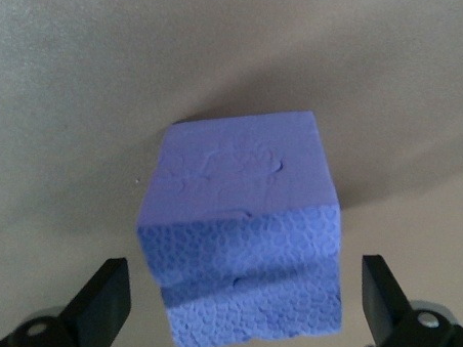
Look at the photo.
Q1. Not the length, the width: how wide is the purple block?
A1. I'd say 58mm.

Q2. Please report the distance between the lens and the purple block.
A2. Depth: 111mm.

